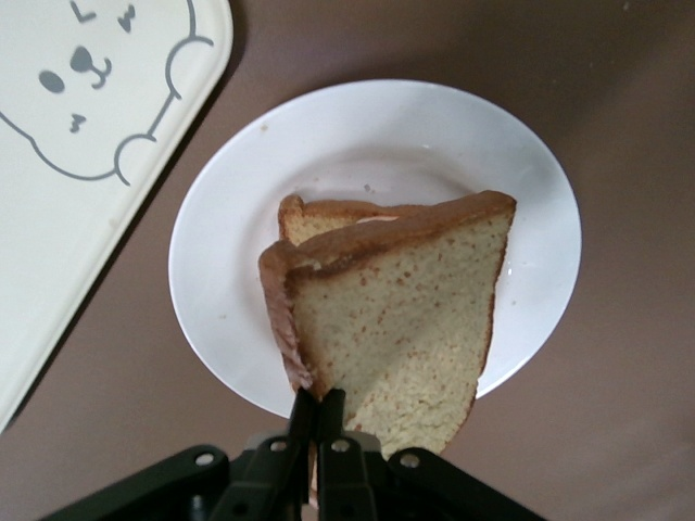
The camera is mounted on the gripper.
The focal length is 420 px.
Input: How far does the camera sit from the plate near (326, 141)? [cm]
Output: It's roughly 19.9 centimetres from the lens.
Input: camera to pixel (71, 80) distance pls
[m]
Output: It's 0.197 metres away.
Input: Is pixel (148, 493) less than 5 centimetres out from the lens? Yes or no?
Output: no
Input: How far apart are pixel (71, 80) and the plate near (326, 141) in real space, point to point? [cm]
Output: 12.4 centimetres
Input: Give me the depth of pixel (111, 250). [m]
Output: Depth: 0.240 metres.
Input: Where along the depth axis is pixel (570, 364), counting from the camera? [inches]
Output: 12.4 inches from the camera.
